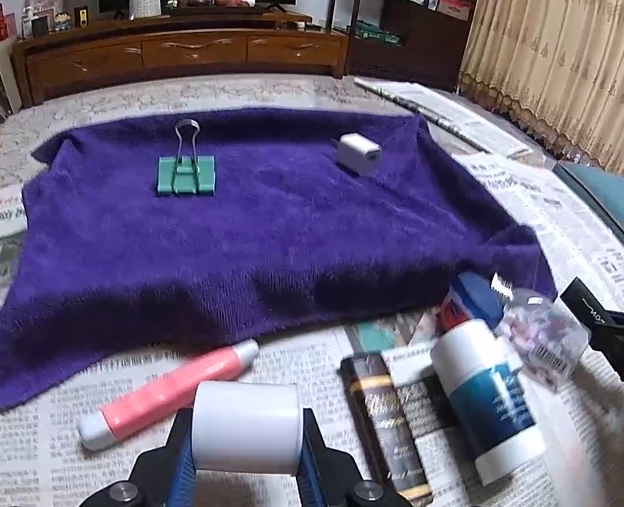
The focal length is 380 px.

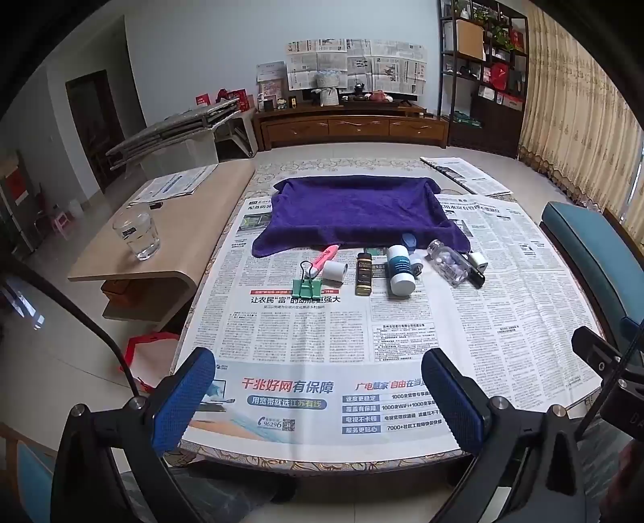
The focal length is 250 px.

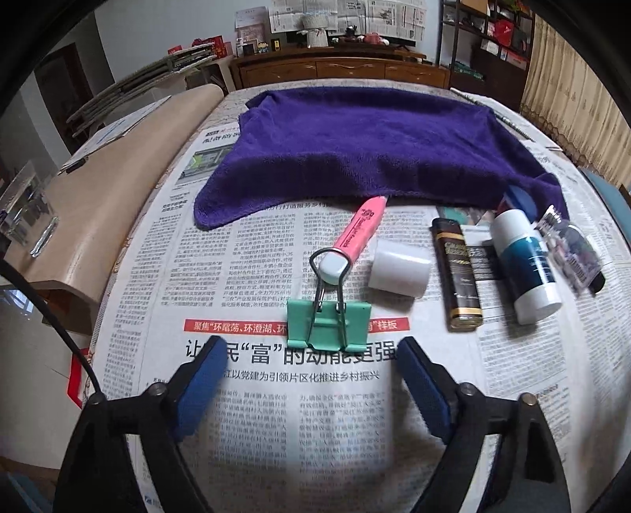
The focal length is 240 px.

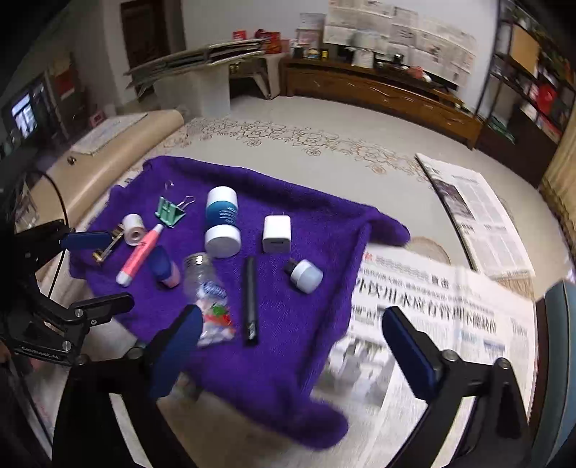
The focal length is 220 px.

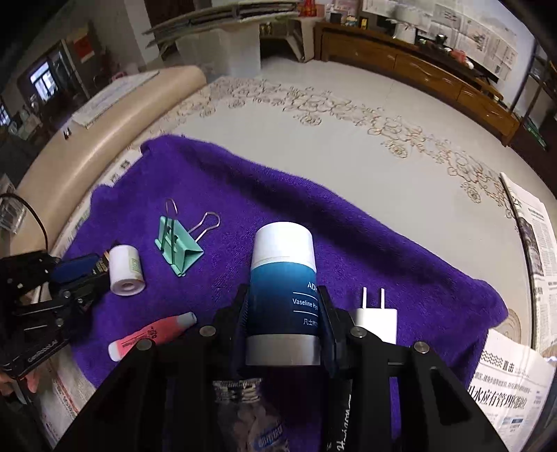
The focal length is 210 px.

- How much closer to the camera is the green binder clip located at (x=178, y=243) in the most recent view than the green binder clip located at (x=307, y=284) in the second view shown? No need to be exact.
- 9 inches.
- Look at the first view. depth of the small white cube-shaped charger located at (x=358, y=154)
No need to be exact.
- About 12 inches.
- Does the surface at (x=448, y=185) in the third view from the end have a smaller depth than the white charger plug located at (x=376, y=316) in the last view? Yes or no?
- No.
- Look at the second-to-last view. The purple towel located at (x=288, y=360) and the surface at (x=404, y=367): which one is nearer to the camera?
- The surface at (x=404, y=367).
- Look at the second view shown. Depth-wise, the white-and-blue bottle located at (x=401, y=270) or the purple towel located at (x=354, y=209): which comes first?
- The white-and-blue bottle.
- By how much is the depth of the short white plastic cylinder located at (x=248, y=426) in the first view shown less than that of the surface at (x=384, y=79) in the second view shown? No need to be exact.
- 61 inches.
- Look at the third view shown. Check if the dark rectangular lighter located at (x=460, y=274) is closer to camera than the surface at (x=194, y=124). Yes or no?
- Yes.
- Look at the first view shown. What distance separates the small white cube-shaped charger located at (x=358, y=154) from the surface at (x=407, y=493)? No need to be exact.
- About 10 inches.
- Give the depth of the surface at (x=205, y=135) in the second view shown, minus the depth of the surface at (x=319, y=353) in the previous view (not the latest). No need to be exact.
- 44 inches.
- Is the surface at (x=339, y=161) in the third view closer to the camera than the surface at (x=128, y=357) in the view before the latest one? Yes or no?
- No.
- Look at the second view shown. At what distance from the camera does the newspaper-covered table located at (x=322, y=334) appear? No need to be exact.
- About 12 inches.
